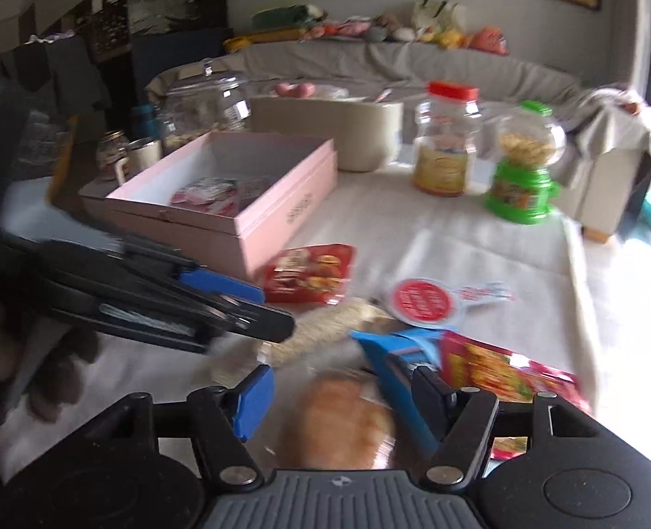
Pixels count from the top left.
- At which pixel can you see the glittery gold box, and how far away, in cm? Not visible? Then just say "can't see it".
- can't see it
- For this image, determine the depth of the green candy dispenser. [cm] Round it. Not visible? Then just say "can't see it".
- 37 cm or so.
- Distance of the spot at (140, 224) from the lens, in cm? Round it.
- 34 cm or so.
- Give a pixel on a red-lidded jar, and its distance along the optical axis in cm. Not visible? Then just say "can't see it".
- (448, 141), 41 cm
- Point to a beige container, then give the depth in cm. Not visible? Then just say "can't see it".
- (337, 127), 46 cm
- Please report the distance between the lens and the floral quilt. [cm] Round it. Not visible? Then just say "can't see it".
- can't see it
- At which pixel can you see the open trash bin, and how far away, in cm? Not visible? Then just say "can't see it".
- can't see it
